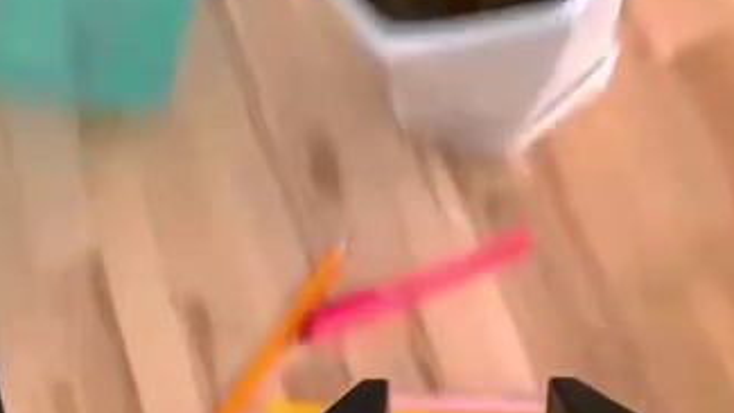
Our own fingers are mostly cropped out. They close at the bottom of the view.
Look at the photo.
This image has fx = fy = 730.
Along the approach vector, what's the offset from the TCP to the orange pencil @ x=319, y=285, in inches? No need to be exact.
11 in
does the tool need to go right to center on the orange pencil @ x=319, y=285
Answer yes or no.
no
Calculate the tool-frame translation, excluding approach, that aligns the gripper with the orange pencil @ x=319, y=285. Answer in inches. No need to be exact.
2 in to the left; 4 in down
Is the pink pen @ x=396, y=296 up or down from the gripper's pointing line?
down
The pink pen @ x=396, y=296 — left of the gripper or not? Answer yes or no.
yes
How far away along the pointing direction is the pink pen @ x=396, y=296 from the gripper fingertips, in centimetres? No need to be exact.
28 cm
